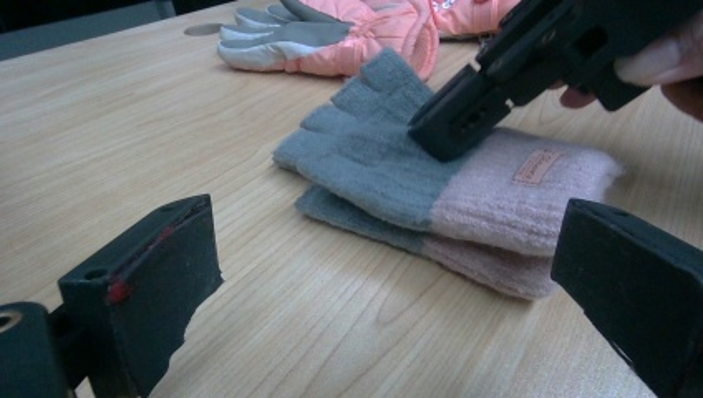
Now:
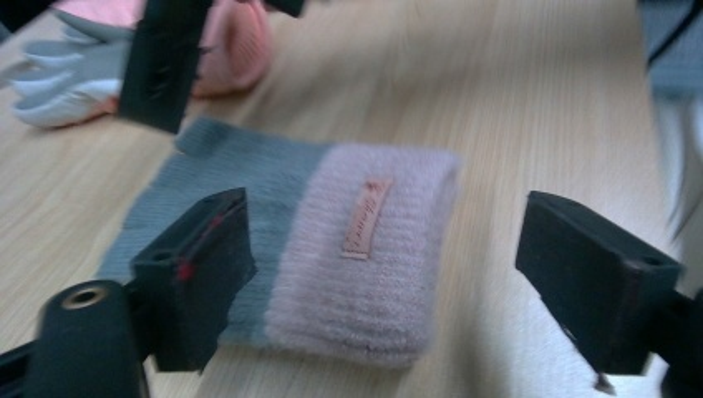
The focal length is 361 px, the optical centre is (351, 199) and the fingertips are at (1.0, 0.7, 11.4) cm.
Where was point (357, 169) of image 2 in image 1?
[532, 141]
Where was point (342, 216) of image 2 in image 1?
[515, 162]
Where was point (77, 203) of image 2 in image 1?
[249, 120]
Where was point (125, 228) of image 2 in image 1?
[304, 127]
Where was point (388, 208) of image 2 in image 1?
[562, 162]
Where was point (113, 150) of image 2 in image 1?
[285, 95]
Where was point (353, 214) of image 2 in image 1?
[528, 161]
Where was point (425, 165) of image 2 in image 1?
[592, 153]
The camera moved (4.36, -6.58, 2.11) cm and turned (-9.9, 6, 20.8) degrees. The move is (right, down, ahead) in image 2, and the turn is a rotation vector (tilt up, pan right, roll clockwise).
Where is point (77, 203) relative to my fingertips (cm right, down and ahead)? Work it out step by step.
Match in image 1: (249, 120)
Lens distortion: small
Corrected for the turn = (249, 120) rotated by (9.9, -6, -20.8) degrees = (166, 101)
Shift in y = 101 - 203 = -102 px
Pixels from centre = 101 - 199 = -98 px
Depth = (focal length * move down - pixels from centre * move ahead) / shift = (361 * (-6.58) - (-98) * 2.11) / (-102) = (-2375.38 - (-206.78)) / (-102) = -2168.6 / (-102) = 21.3 cm
Right of the camera ≈ -16.4 cm
Down from the camera ≈ 0.2 cm
From the fingertips = (right, down, depth) - fingertips = (-16.4, 0.2, 21.3) - (1.0, 0.7, 11.4) = (-17.4, -0.5, 9.9) cm
Between the fingers? no
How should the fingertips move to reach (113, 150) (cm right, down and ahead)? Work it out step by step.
Match in image 1: (285, 95)
Lens distortion: small
Corrected for the turn = (285, 95) rotated by (9.9, -6, -20.8) degrees = (192, 61)
Shift in y = 61 - 150 = -89 px
Pixels from centre = 61 - 199 = -138 px
Depth = (focal length * move down - pixels from centre * move ahead) / shift = (361 * (-6.58) - (-138) * 2.11) / (-89) = (-2375.38 - (-291.18)) / (-89) = -2084.2 / (-89) = 23.4 cm
Right of the camera ≈ -15.6 cm
Down from the camera ≈ -3.3 cm
From the fingertips = (right, down, depth) - fingertips = (-15.6, -3.3, 23.4) - (1.0, 0.7, 11.4) = (-16.6, -4.0, 12.0) cm
Between the fingers? no
